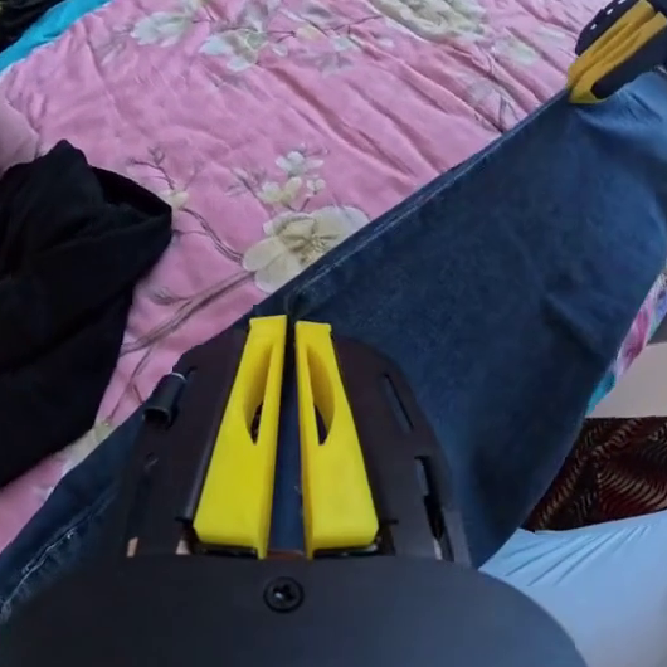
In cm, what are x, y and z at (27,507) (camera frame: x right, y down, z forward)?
(-23.7, 14.3, 19.5)

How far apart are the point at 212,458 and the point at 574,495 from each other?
23.47 inches

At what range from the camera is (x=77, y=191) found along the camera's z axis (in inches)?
7.69

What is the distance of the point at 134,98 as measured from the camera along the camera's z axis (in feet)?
0.914

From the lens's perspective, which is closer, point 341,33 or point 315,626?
point 315,626

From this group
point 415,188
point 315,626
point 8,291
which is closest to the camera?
point 315,626

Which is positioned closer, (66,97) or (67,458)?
(67,458)

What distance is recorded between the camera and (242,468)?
2.81 inches

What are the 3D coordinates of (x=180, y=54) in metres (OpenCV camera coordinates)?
(-0.164, -0.310, 0.296)

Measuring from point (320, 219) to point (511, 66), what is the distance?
1.014 feet

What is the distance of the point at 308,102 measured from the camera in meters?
0.285

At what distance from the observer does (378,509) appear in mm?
68

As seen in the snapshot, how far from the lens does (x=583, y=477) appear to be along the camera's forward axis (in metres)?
0.455

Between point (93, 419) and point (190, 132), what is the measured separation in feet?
0.832

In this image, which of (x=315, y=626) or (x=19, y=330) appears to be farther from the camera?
(x=19, y=330)

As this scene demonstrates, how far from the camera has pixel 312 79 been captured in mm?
293

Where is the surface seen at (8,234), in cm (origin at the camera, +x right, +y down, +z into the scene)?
(-25.2, -7.5, 19.6)

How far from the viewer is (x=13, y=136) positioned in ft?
0.732

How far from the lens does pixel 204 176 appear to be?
0.258m

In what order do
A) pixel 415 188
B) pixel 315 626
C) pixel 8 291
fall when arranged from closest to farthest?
pixel 315 626, pixel 8 291, pixel 415 188

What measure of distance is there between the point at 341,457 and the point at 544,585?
10.29 inches

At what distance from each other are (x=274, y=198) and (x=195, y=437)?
8.62 inches

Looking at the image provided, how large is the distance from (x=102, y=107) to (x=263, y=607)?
43.0 cm
